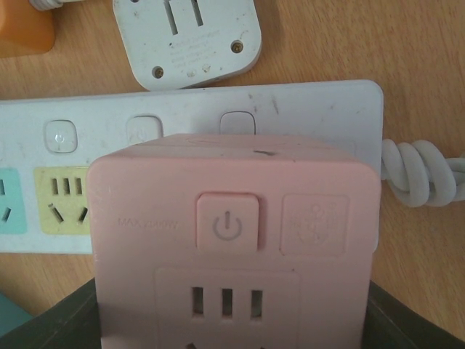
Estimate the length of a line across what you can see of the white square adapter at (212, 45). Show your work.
Actual size ≈ 6.6 cm
Opposite edges: (124, 45), (261, 45)
Size in the image = 261 - 124 = 137 px
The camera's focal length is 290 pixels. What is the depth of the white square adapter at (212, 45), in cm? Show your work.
Distance from the camera = focal length × actual size / size in the image = 290 × 6.6 / 137 = 14.0 cm
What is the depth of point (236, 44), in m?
0.134
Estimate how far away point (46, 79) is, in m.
0.162
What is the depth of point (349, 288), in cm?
5.9
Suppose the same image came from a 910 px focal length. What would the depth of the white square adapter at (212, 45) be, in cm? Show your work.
Distance from the camera = focal length × actual size / size in the image = 910 × 6.6 / 137 = 43.8 cm
